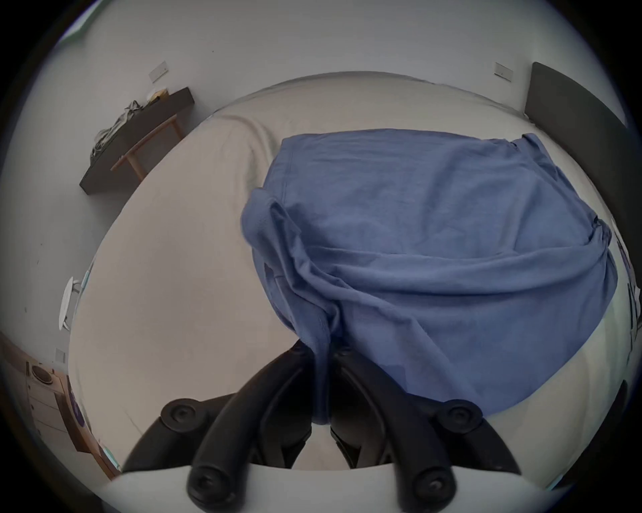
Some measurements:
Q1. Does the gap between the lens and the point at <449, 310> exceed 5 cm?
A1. Yes

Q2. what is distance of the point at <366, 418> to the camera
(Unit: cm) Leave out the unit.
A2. 5.3

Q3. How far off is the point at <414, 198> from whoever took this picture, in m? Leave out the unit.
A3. 0.169

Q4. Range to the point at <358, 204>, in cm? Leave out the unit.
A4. 17.2

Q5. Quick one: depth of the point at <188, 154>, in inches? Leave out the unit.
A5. 14.7

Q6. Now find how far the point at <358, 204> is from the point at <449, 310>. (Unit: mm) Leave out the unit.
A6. 120

